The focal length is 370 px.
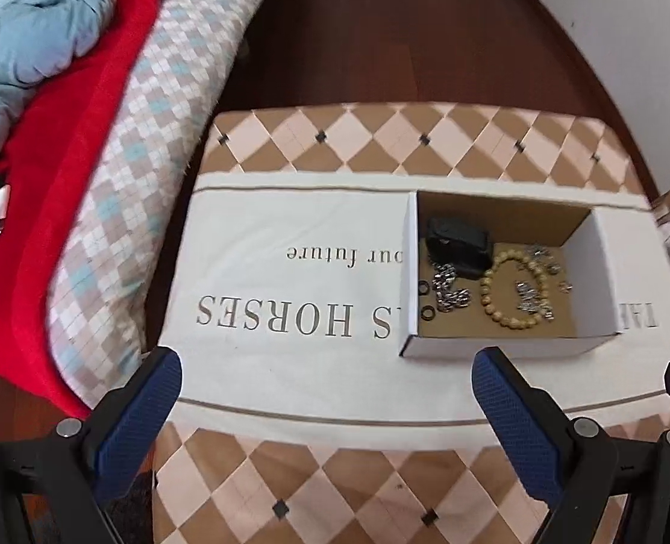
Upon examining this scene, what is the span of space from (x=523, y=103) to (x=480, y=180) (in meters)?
0.94

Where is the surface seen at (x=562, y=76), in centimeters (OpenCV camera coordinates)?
(90.7, -74.6, 110.2)

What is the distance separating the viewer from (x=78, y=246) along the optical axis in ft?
1.10

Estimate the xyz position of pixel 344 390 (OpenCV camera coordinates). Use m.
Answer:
(0.008, 0.098, 0.297)

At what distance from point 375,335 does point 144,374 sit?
0.24 metres

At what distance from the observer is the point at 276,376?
0.30 metres

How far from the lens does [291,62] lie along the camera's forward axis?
1.16 metres

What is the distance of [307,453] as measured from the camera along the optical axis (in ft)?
0.91

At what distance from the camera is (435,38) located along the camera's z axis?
1.20 metres

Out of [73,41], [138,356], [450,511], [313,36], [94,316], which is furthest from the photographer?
[313,36]

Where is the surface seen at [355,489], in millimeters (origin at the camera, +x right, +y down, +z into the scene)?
(17, 176, 262)

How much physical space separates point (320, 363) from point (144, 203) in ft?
0.93

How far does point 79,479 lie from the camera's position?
0.168 feet

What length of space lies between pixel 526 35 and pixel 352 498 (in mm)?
1751

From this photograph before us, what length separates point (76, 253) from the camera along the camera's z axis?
1.087 feet

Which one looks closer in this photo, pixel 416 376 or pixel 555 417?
pixel 555 417

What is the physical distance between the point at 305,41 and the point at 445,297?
1289mm

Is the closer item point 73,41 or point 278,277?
point 278,277

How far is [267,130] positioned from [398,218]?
0.642 feet

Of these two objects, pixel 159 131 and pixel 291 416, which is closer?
pixel 291 416

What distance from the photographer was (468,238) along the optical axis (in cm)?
29.1

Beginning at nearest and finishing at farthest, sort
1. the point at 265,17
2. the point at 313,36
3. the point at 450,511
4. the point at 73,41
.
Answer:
1. the point at 450,511
2. the point at 73,41
3. the point at 313,36
4. the point at 265,17

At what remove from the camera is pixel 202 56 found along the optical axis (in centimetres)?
51.4
